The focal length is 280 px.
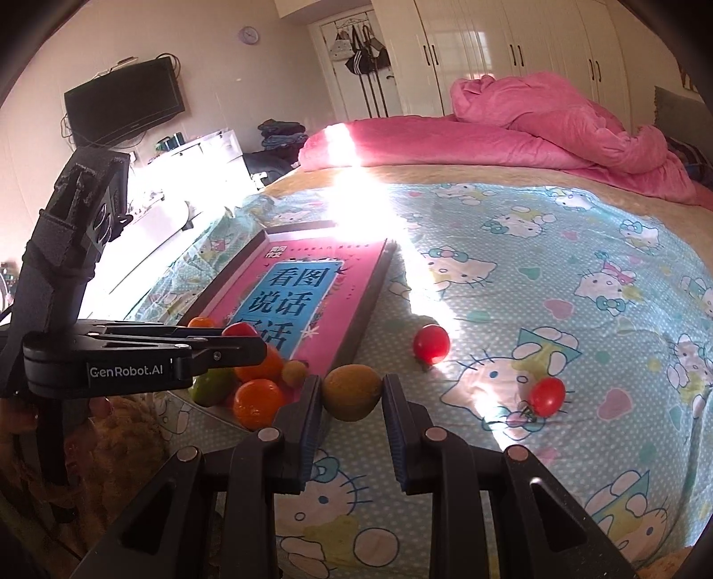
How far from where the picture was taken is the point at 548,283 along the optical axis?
0.246 m

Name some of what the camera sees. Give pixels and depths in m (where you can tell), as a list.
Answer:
- pink duvet (512, 133): 0.557 m
- wall television (126, 100)
- brownish-yellow round fruit (352, 391): 0.109 m
- bed (558, 249): 0.283 m
- tray (371, 291): 0.271 m

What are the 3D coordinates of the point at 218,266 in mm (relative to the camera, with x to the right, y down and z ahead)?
(-245, -83, 450)

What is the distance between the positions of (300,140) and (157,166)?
1272 mm

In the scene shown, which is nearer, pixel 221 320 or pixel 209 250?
pixel 221 320

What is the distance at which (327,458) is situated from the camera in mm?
180

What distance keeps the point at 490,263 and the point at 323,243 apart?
23.3 centimetres

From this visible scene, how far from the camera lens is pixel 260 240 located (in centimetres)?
42.6

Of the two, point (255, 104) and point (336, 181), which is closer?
point (336, 181)

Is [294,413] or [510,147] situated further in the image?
[510,147]

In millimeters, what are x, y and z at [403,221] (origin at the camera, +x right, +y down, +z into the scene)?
(79, -143, 414)

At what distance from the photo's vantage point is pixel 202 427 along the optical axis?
0.726 ft

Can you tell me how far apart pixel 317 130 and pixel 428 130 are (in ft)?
8.127

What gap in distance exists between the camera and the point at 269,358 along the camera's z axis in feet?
0.711

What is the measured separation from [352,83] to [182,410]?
3.572 metres

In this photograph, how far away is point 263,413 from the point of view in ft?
0.575

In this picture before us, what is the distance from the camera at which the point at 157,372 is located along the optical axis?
87mm

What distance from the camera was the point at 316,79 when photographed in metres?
2.310
